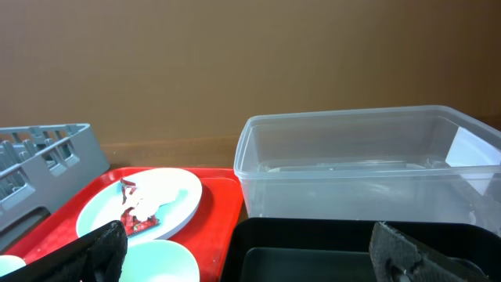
I need to know whether the red tray at pixel (x=204, y=236) is less than 0.5 m from the hand's fingertips. Answer yes or no.
Answer: yes
Which direction, left or right, aligns the end effector with the black tray at pixel (x=284, y=250)?
Answer: right
Forward gap along the gripper's pointing direction between gripper tips and the black tray at pixel (x=284, y=250)? Give it in meters.
Answer: 0.152 m
Give the vertical distance between the gripper's pointing direction and the black tray at pixel (x=284, y=250) in the hand-mounted camera view. Give it in meters.
Answer: down 0.177 m
